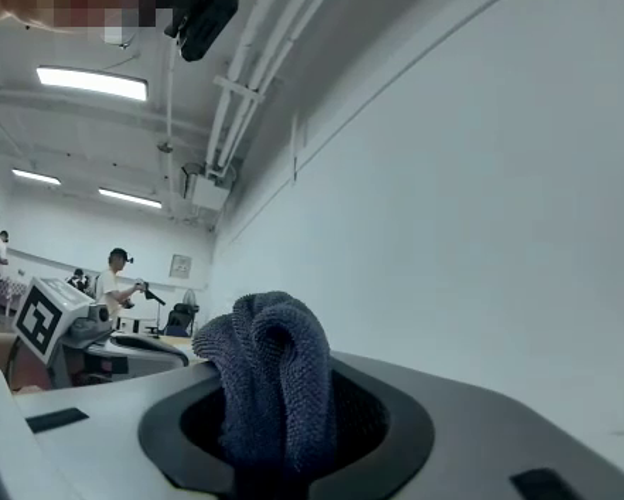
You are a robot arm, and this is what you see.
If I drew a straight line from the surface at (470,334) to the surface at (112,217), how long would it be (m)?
5.514 meters
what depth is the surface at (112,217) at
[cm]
342.3 centimeters
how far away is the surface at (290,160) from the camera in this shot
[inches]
55.9 inches
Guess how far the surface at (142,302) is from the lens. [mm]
3484 millimeters
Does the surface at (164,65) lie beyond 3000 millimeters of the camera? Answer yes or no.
No
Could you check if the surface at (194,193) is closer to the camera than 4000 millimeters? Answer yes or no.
Yes
